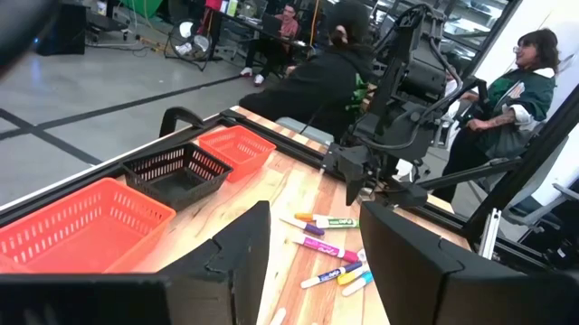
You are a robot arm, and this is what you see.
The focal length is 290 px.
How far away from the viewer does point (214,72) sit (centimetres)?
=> 433.6
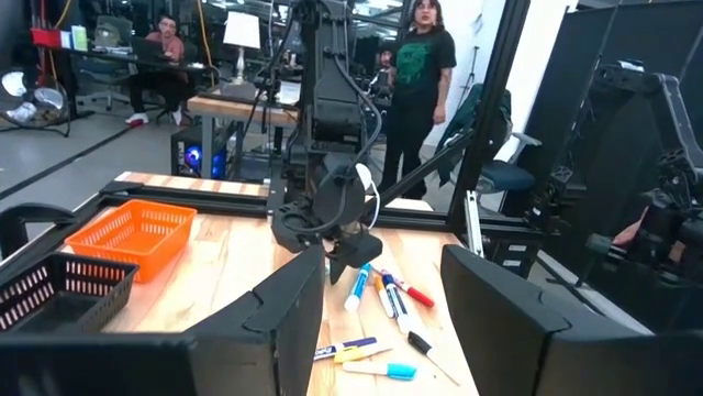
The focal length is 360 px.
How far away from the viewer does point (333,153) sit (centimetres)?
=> 44.8
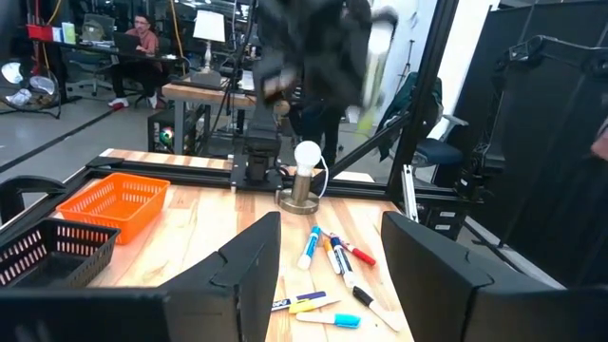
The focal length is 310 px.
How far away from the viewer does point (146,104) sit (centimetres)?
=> 422.2
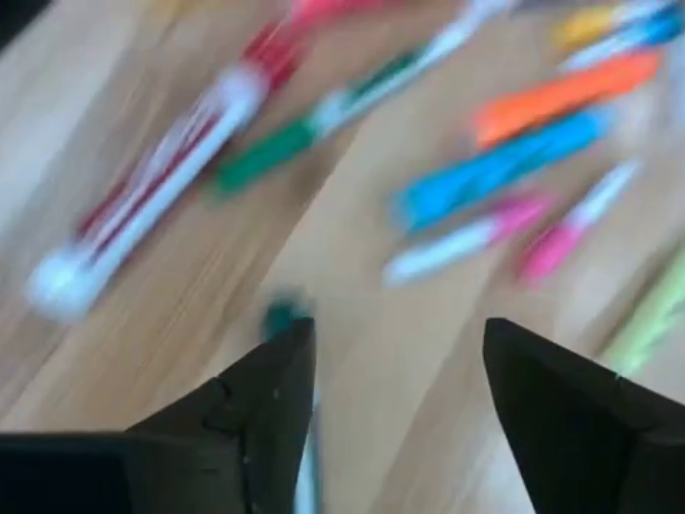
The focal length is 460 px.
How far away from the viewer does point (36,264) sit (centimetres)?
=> 15.0
